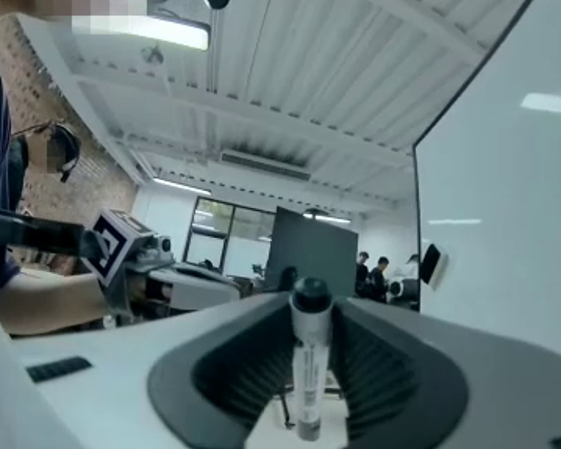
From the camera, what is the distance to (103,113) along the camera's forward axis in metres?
2.940

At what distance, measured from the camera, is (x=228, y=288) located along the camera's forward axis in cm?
27.6

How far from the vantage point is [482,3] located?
0.810 m

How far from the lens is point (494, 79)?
338 millimetres

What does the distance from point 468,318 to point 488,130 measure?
441 millimetres

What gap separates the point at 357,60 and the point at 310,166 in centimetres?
235.3

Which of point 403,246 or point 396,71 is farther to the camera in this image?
point 403,246

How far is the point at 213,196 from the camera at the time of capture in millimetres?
4908

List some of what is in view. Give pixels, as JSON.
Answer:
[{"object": "white marker", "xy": [308, 366]}]

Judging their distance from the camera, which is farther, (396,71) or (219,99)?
(219,99)

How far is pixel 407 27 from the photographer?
1.205m

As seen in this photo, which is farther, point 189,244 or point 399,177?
point 189,244

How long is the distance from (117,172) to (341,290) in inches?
172.46

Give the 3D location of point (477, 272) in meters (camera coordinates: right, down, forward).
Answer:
(0.432, 0.129, 0.430)

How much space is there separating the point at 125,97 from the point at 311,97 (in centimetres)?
254.9

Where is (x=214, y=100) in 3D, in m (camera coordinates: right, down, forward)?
(-0.772, -1.350, 2.386)

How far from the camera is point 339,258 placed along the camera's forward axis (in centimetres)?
241.3

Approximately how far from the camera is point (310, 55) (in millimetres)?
1694
